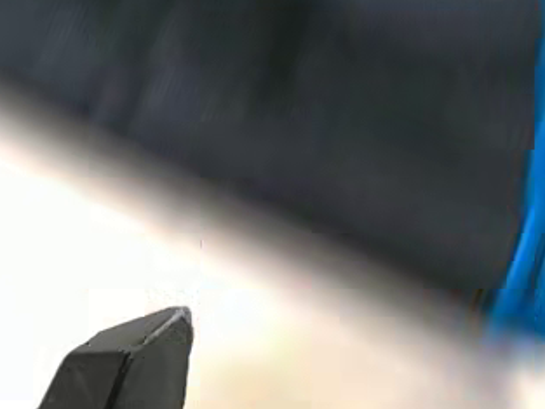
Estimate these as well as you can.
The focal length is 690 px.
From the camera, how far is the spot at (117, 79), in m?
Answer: Somewhere near 0.140 m.
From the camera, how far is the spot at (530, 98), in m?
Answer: Somewhere near 0.141 m.
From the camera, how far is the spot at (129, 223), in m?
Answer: Somewhere near 0.132 m.
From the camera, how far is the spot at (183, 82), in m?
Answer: Somewhere near 0.140 m.
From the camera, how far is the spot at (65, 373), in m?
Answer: Somewhere near 0.072 m.
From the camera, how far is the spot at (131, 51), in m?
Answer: Somewhere near 0.142 m.
